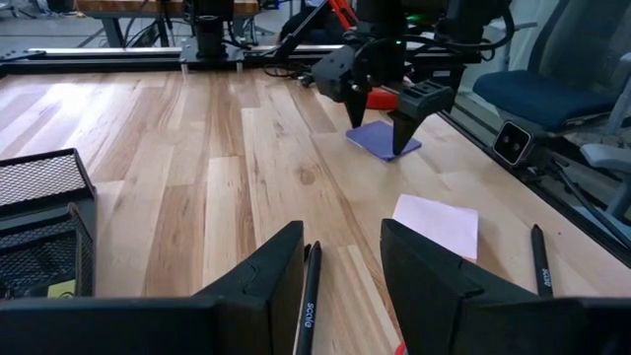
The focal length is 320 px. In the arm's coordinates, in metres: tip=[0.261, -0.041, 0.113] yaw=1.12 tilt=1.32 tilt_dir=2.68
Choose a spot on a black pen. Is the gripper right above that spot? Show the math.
Black pen: at (542, 270)
Going straight down, the gripper lands: below the picture
Error right in the picture ≈ 0.188 m
Error up in the picture ≈ 0.101 m
Picture right, in the arm's axes = (cos(yaw), sin(yaw)) = (cos(1.12), sin(1.12)) = (0.436, 0.900)
Picture up, in the arm's axes = (-sin(yaw), cos(yaw)) = (-0.900, 0.436)
Move = error right × picture right + error up × picture up = 0.188 × (0.436, 0.900) + 0.101 × (-0.900, 0.436) = (-0.009, 0.213) m
Goal = tip + move = (0.261, -0.041) + (-0.009, 0.213) = (0.252, 0.172) m
Length of the move = √((-0.009)² + 0.213²) = 0.213 m
Lined up (within 0.02 m)? 0.213 ≥ 0.02, so no
